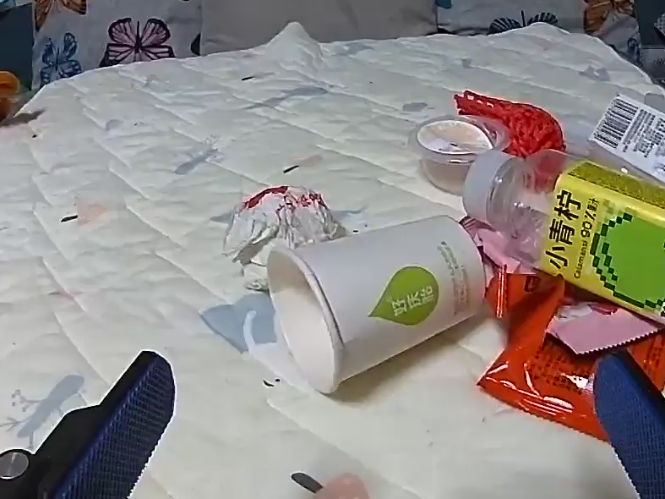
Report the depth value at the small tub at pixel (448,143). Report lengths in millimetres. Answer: About 340mm
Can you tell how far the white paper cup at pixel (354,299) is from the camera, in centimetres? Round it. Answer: About 20cm
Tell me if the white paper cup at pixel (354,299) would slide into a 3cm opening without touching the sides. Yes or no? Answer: No
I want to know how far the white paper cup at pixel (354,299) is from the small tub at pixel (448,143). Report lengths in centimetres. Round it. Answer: About 17cm
